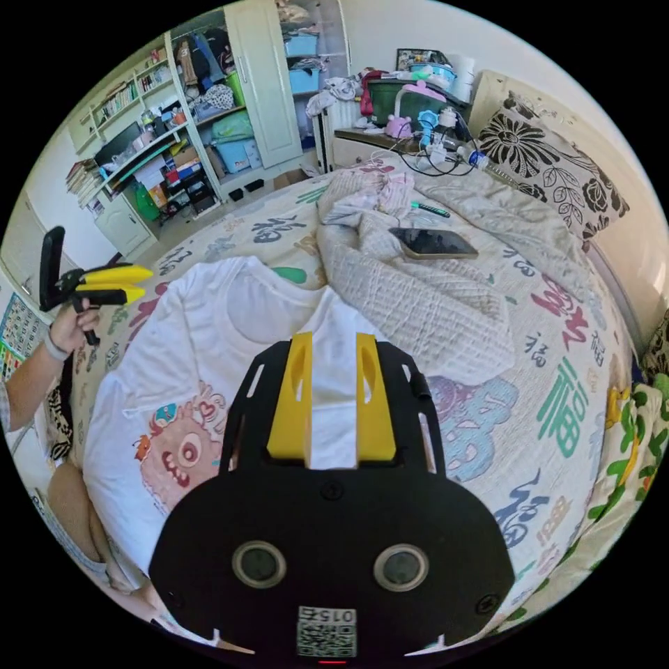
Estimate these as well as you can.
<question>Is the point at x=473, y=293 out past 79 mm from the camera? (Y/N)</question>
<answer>Y.</answer>
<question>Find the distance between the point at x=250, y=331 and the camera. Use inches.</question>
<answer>9.5 in.</answer>
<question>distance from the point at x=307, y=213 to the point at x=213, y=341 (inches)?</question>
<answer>12.4 in.</answer>
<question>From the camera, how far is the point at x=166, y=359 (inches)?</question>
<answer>9.1 in.</answer>
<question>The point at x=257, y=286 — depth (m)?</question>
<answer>0.261 m.</answer>
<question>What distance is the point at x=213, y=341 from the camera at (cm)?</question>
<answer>23.9 cm.</answer>
